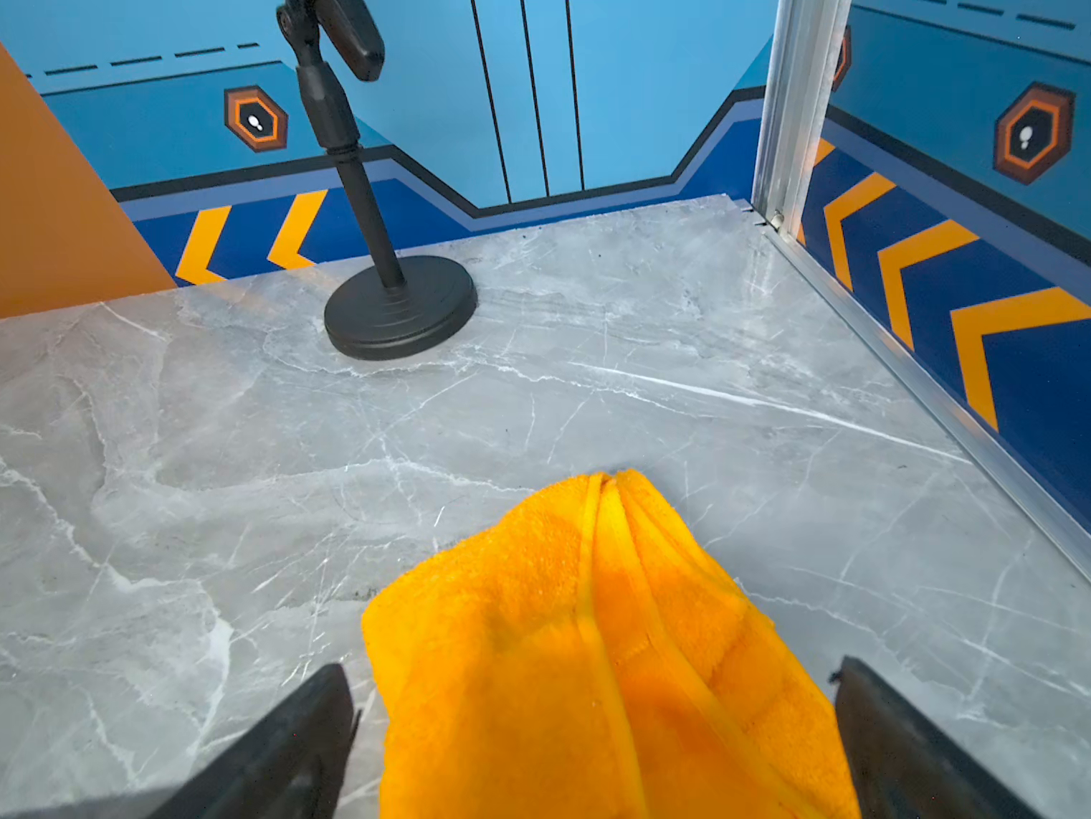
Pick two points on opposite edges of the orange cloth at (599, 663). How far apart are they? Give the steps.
True size ≈ 15.0 cm
Endpoints: (371, 663), (798, 663)
Apparent size = 798 - 371 = 427 px
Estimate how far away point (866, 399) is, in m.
0.28
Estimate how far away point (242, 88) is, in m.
0.37
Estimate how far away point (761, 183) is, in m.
0.49
